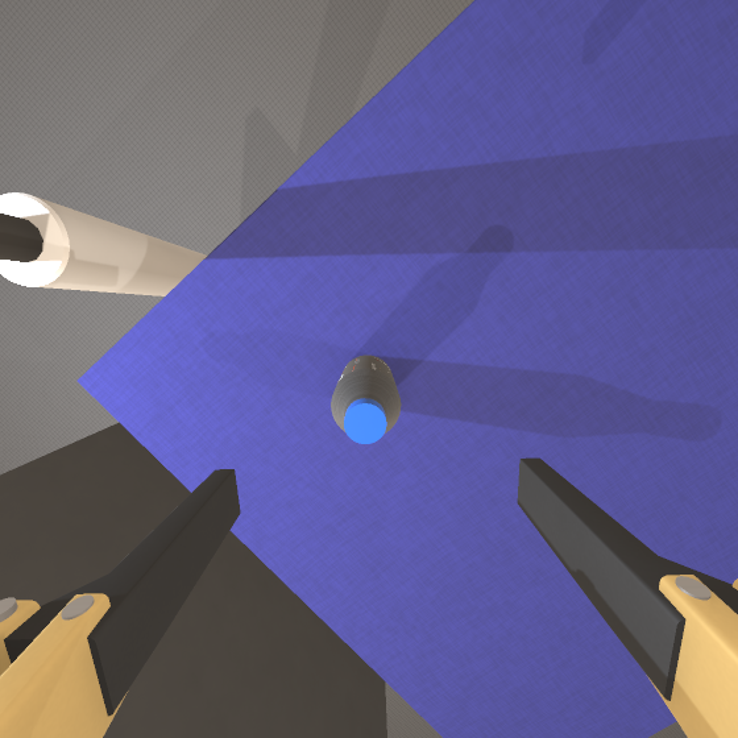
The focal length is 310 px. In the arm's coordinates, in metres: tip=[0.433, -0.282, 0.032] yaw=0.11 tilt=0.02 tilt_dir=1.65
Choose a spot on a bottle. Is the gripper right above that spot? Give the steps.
Bottle: pixel (367, 389)
Where the gripper would land: (373, 396)
Error right in the image ≈ -0.005 m
Error up in the image ≈ 0.005 m
Image right, in the arm's axes = (cos(yaw), sin(yaw)) = (cos(0.11), sin(0.11)) = (0.994, 0.110)
Image up, in the arm's axes = (-sin(yaw), cos(yaw)) = (-0.110, 0.994)
Move = error right · image right + error up · image up = -0.005 · (0.994, 0.110) + 0.005 · (-0.110, 0.994) = (-0.006, 0.004) m
Target = tip + move = (0.433, -0.282) + (-0.006, 0.004) = (0.427, -0.278) m
Length of the move = √((-0.006)² + 0.004²) = 0.007 m
Lined up (within 0.02 m)? 0.007 < 0.02, so yes
